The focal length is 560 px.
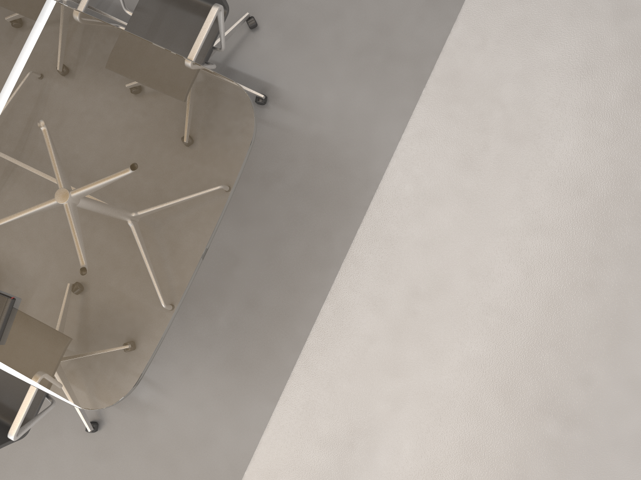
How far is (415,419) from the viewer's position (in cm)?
251

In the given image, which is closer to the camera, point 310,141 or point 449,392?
point 449,392

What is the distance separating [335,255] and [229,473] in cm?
114

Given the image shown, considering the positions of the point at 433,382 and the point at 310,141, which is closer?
the point at 433,382

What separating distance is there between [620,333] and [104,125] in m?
2.31

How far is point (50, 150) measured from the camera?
83.7 inches

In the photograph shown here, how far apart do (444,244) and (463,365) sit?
560 millimetres

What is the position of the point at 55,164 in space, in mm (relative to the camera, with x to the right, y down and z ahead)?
(-1011, -290, 2116)

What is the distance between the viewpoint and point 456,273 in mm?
2557

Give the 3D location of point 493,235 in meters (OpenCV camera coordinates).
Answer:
(0.80, -0.02, 2.55)

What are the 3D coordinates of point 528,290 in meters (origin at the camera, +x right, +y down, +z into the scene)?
(0.93, 0.23, 2.50)

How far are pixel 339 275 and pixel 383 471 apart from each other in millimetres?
910

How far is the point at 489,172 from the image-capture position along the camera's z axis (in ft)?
8.48

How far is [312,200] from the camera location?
2690 mm

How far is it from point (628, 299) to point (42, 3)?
2.74 meters

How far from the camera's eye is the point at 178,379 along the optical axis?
8.83ft

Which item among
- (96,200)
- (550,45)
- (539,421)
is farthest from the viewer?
(550,45)

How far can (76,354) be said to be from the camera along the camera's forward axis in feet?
6.62

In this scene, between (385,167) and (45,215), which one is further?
(385,167)

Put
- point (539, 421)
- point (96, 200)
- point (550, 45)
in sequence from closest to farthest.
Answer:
point (96, 200) < point (539, 421) < point (550, 45)

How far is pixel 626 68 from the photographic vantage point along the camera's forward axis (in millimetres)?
2543

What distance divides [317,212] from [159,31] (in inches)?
42.3

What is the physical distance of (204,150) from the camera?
2032mm
